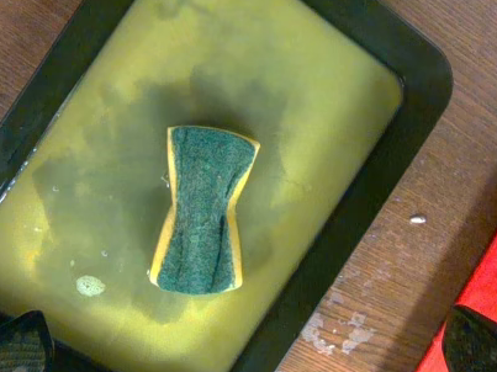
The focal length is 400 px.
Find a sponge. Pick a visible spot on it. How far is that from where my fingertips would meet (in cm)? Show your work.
Where the fingertips would meet: at (245, 331), depth ≈ 9.5 cm
Sponge: at (195, 269), depth ≈ 21.6 cm
Forward = object depth − fingertip depth = 21.6 − 9.5 = 12.1 cm
Right of the fingertips ≈ -2.8 cm
Down from the fingertips ≈ 0.9 cm
Distance = √(forward² + right² + down²) = √(12.1² + (-2.8)² + 0.9²) = 12.5 cm
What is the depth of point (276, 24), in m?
0.245
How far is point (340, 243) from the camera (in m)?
0.234
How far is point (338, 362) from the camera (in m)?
0.272
